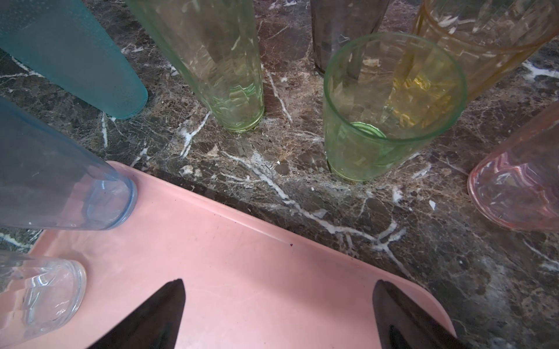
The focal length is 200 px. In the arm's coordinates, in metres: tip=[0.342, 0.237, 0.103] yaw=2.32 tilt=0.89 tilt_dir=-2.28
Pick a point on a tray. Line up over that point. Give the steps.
Tray: pixel (276, 291)
Where the gripper would land: (288, 283)
Error right in the picture ~ -0.011 m
Error up in the picture ~ -0.006 m
Picture right, in the arm's axes = (cos(yaw), sin(yaw)) = (cos(2.32), sin(2.32)) = (-0.681, 0.732)
Picture up, in the arm's axes = (-sin(yaw), cos(yaw)) = (-0.732, -0.681)
Move = error right * picture right + error up * picture up = -0.011 * (-0.681, 0.732) + (-0.006) * (-0.732, -0.681) = (0.012, -0.004) m
Goal = tip + move = (0.342, 0.237) + (0.012, -0.004) = (0.354, 0.233) m
Distance to move = sqrt(0.012**2 + (-0.004)**2) = 0.013 m
Lined up already (within 0.02 m)? 0.013 < 0.02, so yes
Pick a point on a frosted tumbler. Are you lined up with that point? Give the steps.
Frosted tumbler: pixel (53, 34)
Where the gripper would land: (288, 283)
Error right in the picture ~ -0.189 m
Error up in the picture ~ 0.186 m
Picture right, in the arm's axes = (cos(yaw), sin(yaw)) = (cos(2.32), sin(2.32)) = (-0.681, 0.732)
Picture up, in the arm's axes = (-sin(yaw), cos(yaw)) = (-0.732, -0.681)
Move = error right * picture right + error up * picture up = -0.189 * (-0.681, 0.732) + 0.186 * (-0.732, -0.681) = (-0.007, -0.265) m
Goal = tip + move = (0.342, 0.237) + (-0.007, -0.265) = (0.335, -0.028) m
Distance to move = sqrt((-0.007)**2 + (-0.265)**2) = 0.265 m
Lined up (within 0.02 m)? 0.265 >= 0.02, so no
